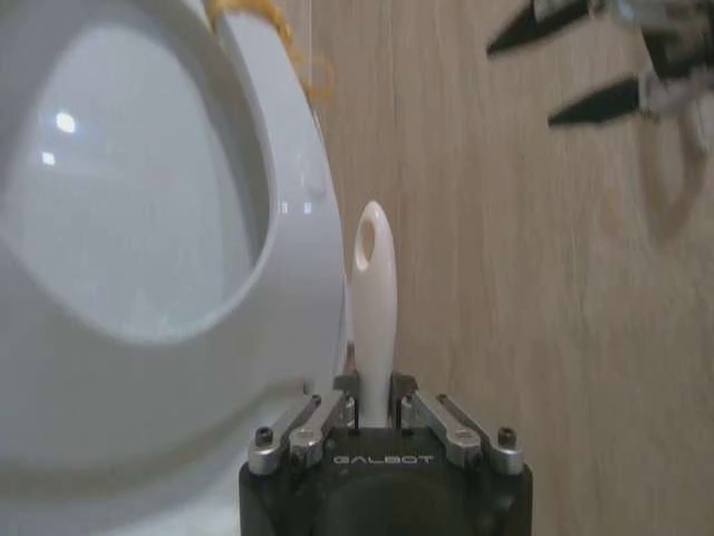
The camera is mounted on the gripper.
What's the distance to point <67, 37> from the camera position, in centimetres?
It's roughly 30.5 cm from the lens.
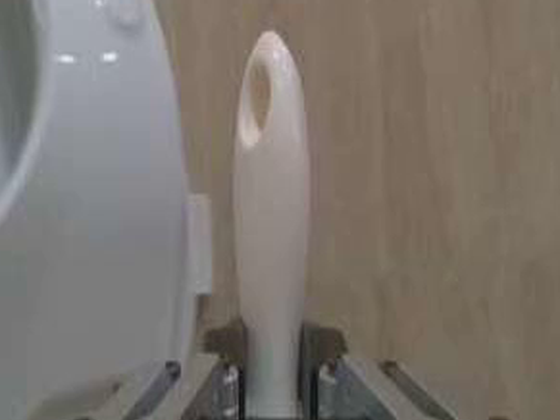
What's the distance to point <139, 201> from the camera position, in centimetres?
It's roughly 32.3 cm from the lens.
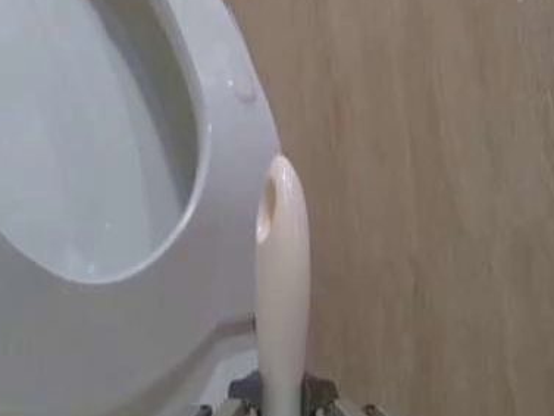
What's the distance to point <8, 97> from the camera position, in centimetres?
It's roughly 36.3 cm from the lens.
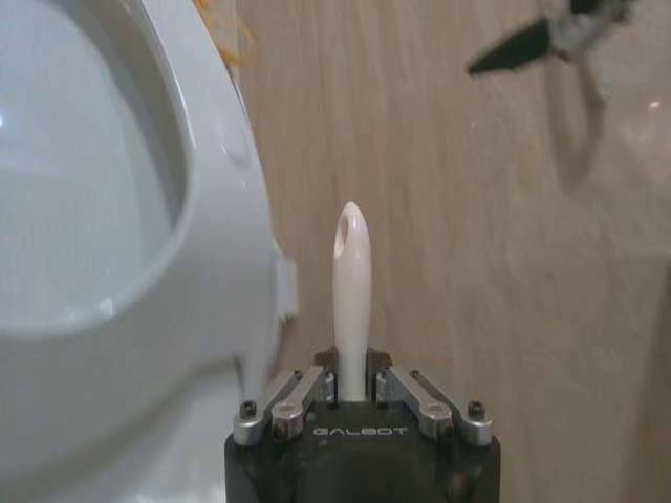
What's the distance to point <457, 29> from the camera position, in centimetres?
It's roughly 58.8 cm from the lens.
